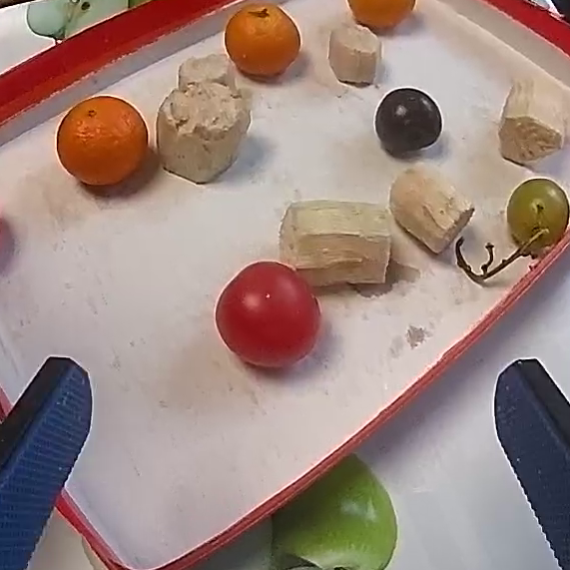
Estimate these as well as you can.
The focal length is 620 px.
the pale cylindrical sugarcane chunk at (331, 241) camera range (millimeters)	201
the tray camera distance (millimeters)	177
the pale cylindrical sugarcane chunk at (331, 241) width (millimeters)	37
